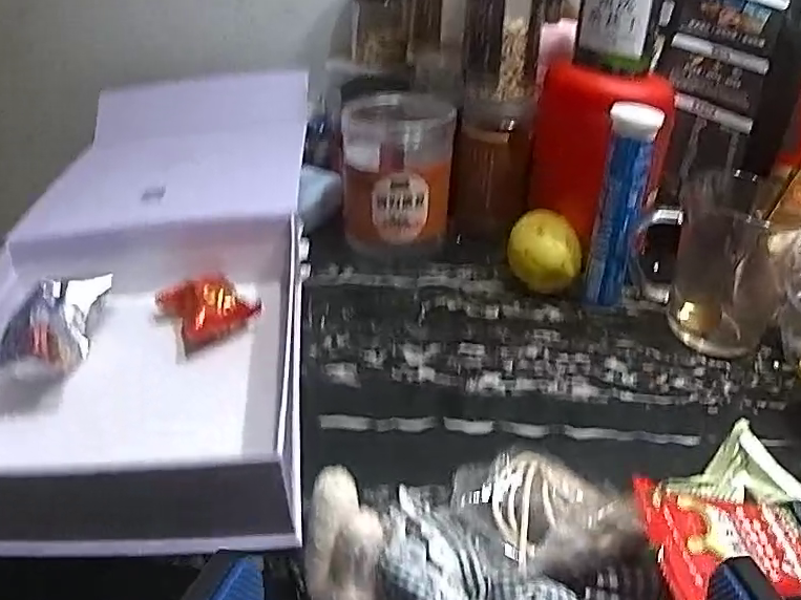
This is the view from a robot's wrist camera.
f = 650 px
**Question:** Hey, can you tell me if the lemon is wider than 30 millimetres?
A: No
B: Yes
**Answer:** B

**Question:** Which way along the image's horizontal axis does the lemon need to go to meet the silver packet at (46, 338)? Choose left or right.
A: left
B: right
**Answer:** A

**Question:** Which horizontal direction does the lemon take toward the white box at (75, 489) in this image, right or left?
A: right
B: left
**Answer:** B

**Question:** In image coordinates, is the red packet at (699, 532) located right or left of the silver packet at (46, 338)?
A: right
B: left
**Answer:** A

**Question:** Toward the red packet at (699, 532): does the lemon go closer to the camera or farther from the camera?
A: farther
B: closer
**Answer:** B

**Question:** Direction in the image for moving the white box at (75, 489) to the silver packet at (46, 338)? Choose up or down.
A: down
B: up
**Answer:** B

